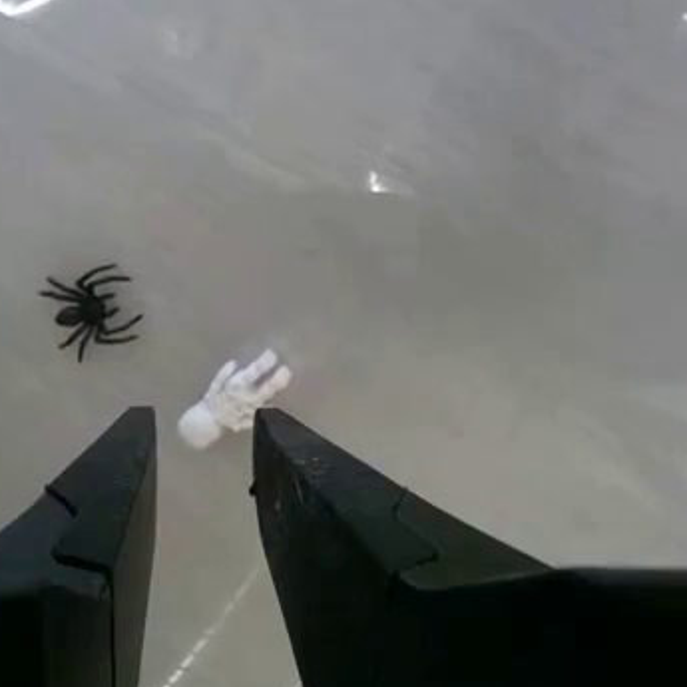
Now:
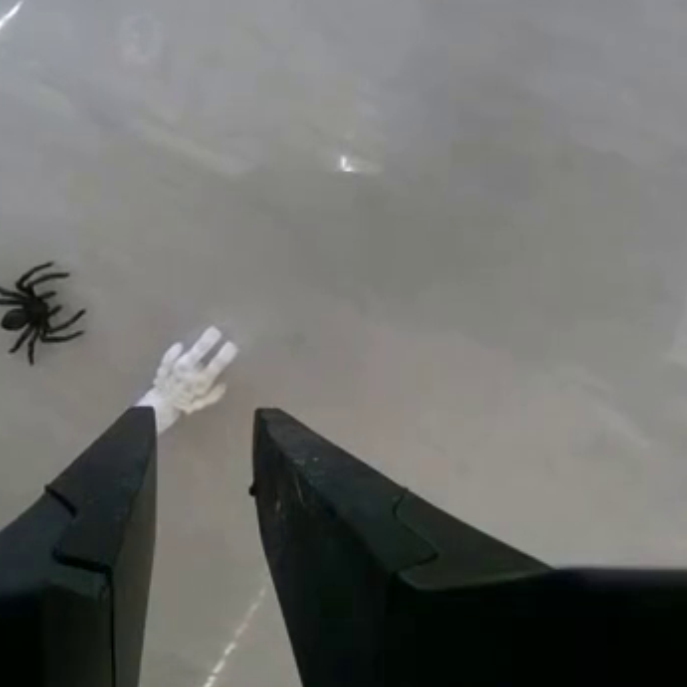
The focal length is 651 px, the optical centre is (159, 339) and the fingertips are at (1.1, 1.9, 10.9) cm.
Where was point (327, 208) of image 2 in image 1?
[367, 230]
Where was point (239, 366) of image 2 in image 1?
[289, 389]
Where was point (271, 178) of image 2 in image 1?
[317, 194]
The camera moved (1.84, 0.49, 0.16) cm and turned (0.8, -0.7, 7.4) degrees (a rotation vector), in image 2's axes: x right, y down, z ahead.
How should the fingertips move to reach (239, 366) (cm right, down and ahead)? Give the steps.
Same point in image 1: (289, 389)
Lens distortion: small
With the camera's turn undone = (289, 389) rotated by (-0.8, 0.7, -7.4) degrees = (303, 381)
Parallax in x = 303 − 239 = 64 px
Pixels from centre = 303 − 159 = 144 px
Depth = (focal length × move right − pixels from centre × move ahead) ÷ parallax = (651 × 1.84 − 144 × 0.16) ÷ 64 = (1197.84 − 23.04) ÷ 64 = 1174.8 ÷ 64 = 18.4 cm
Right of the camera = (x − centre x) × depth ÷ focal length = (239 − 159) × 18.4 ÷ 651 = 2.3 cm
Down from the camera = (y − centre y) × depth ÷ focal length = (366 − 339) × 18.4 ÷ 651 = 0.8 cm
From the fingertips = (right, down, depth) − fingertips = (2.3, 0.8, 18.4) − (1.1, 1.9, 10.9) = (1.2, -1.1, 7.5) cm
Would closing now pinch that exact spot? no
